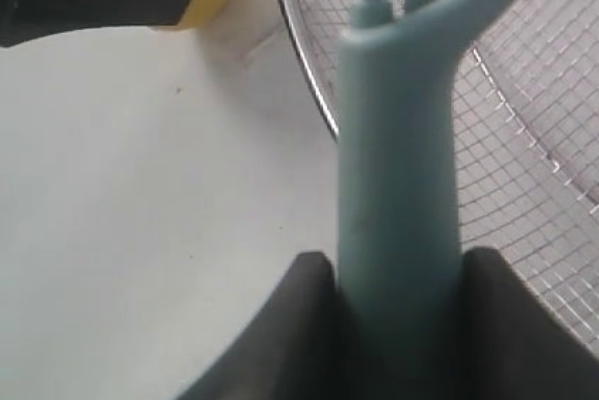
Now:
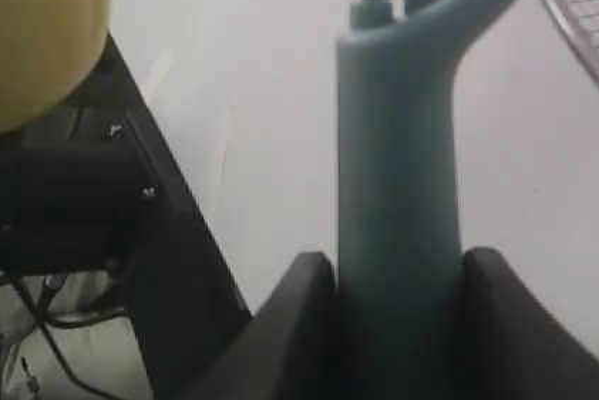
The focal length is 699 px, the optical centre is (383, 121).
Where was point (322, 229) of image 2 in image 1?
[61, 260]
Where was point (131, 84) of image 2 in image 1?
out of view
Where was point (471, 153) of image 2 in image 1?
[228, 188]
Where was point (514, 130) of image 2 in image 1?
[271, 169]
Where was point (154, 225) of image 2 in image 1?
out of view
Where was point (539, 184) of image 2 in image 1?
[289, 224]
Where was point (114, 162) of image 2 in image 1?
out of view
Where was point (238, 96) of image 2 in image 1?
out of view
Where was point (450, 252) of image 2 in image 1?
on the gripper
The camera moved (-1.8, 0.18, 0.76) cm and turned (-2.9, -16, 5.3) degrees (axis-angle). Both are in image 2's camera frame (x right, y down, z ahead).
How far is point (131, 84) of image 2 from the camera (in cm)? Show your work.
In image 1: out of view, so can't triangulate
Estimated depth ≈ 57.9 cm
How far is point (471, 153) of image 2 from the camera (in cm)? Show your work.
In image 1: (228, 188)
Lens distortion: small
Without the rotation = (228, 188) rotated by (2.9, 16, -5.3) degrees = (431, 156)
Parallax in x = 431 - 471 = -40 px
Pixels from centre = 431 - 383 = 48 px
Depth = (focal length · move right - pixels from centre · move ahead) / parallax = (699 · (-1.8) - 48 · 0.76) / (-40) = (-1258.2 - 36.48) / (-40) = -1294.68 / (-40) = 32.4 cm
